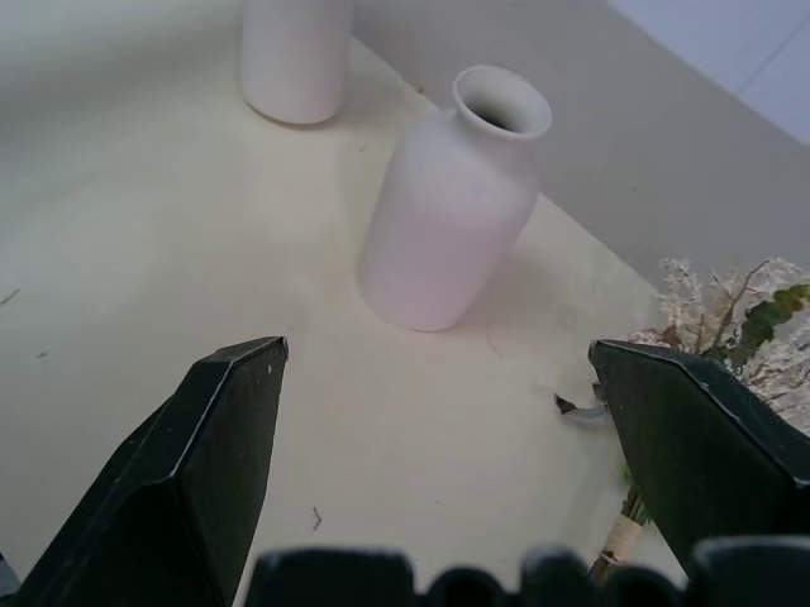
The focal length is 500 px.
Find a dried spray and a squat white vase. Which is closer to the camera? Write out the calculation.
Dried spray: pixel (734, 321), depth ≈ 29.8 cm
Squat white vase: pixel (451, 216), depth ≈ 23.8 cm
Compare the depths: 23.8 < 29.8
Closer to the camera: squat white vase
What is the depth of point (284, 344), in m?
0.106
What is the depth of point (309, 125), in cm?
38.9
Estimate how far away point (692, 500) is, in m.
0.072
